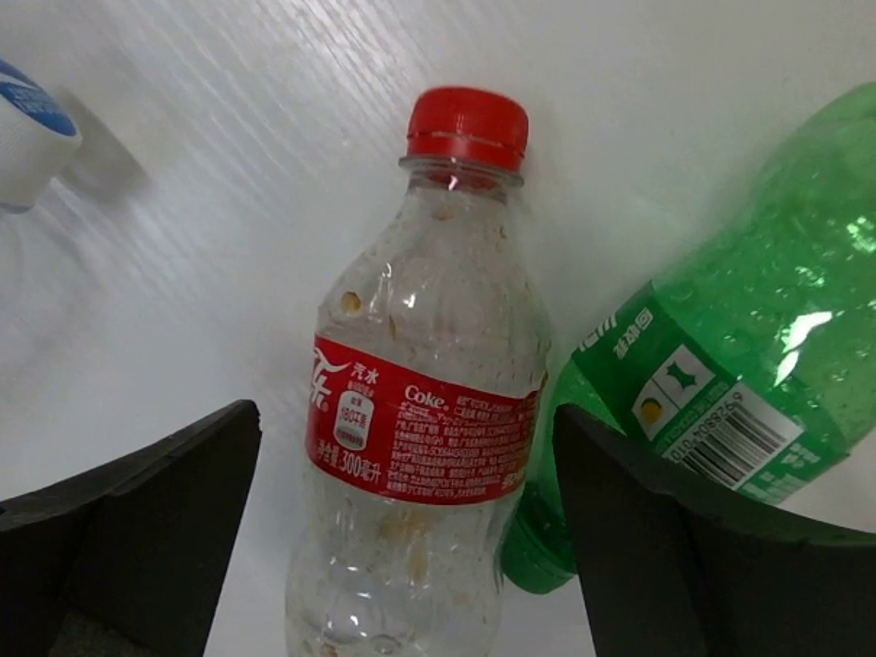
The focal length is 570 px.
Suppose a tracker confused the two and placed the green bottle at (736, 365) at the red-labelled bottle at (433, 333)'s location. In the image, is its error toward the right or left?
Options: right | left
left

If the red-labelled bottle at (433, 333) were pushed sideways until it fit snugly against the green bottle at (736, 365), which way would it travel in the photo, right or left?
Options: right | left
right

